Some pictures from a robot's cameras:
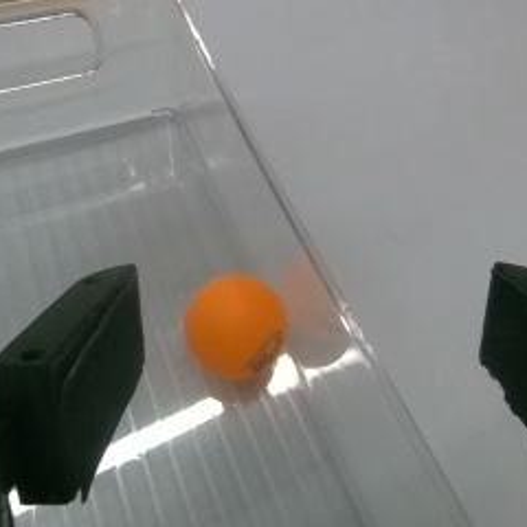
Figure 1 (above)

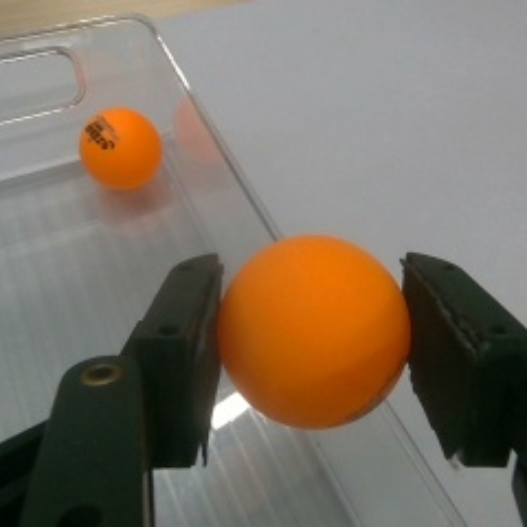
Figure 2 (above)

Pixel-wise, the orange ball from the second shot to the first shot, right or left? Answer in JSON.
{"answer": "right"}
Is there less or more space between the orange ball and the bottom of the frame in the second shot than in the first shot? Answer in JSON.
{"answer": "more"}
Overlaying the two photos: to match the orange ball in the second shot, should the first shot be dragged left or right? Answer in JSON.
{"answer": "left"}
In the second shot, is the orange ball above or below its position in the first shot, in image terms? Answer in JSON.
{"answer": "above"}
